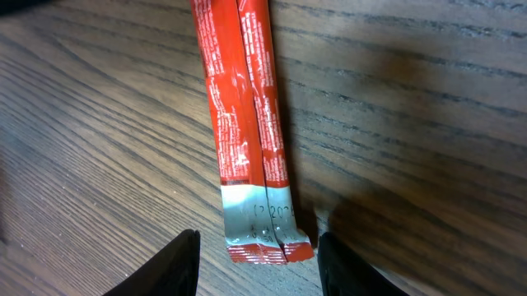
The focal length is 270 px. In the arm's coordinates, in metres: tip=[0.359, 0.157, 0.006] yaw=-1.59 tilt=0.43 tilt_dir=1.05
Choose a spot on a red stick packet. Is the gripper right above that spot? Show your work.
Red stick packet: at (264, 238)
Going straight down, the gripper lands at: (262, 242)
Error right in the image: about 0.001 m
Error up in the image: about 0.001 m
Image right, in the arm's axes = (cos(yaw), sin(yaw)) = (cos(-1.59), sin(-1.59)) = (-0.019, -1.000)
Image up, in the arm's axes = (-sin(yaw), cos(yaw)) = (1.000, -0.019)
Move = error right * image right + error up * image up = 0.001 * (-0.019, -1.000) + 0.001 * (1.000, -0.019) = (0.001, -0.001) m
New position = tip + move = (0.359, 0.157) + (0.001, -0.001) = (0.360, 0.156) m
Length of the move = sqrt(0.001^2 + (-0.001)^2) = 0.001 m
Lined up (within 0.02 m)? 0.001 < 0.02, so yes
